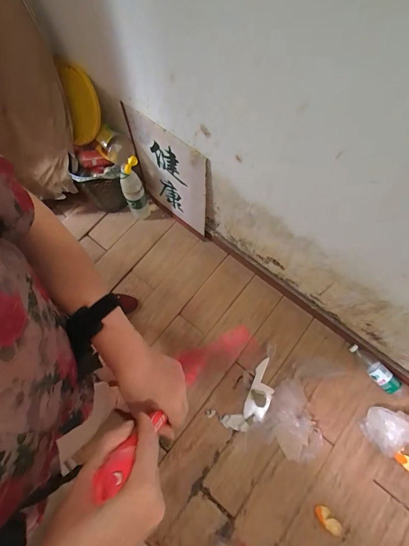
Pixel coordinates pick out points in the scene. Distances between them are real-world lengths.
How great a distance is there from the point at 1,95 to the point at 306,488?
1731 mm

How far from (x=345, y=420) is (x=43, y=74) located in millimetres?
1607

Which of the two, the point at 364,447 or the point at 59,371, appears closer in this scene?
the point at 59,371

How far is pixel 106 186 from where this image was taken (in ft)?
3.94

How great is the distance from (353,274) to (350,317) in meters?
0.27

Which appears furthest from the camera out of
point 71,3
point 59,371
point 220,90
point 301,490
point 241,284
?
point 241,284

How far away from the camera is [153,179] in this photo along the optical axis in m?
1.24

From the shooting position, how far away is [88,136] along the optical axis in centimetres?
111.2

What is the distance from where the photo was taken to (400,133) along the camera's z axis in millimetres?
454

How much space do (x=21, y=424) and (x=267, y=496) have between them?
3.458 ft

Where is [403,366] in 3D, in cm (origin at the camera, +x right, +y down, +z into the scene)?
(69.5, 32.7, 105.9)

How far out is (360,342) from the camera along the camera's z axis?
3.669ft

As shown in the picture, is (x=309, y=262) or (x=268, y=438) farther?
(x=268, y=438)

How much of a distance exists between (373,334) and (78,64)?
52.52 inches

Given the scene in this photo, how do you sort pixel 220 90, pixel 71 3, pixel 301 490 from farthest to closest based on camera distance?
pixel 301 490, pixel 71 3, pixel 220 90

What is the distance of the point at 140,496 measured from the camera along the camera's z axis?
0.23 metres

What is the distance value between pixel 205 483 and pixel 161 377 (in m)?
0.88

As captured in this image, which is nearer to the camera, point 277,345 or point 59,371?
point 59,371

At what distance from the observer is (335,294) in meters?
1.00

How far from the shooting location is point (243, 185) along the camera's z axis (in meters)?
0.86

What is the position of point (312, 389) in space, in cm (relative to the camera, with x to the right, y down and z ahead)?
(40.2, 43.4, 112.3)

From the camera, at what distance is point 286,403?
109.4cm

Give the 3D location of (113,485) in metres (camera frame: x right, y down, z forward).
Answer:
(-0.067, 0.156, 0.219)
